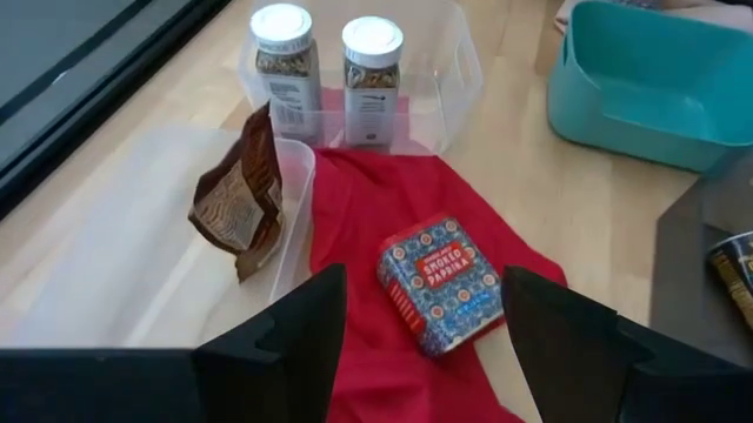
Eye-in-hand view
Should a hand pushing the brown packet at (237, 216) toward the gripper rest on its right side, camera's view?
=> No.
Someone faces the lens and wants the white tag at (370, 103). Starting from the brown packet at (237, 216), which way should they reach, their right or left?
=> Left.
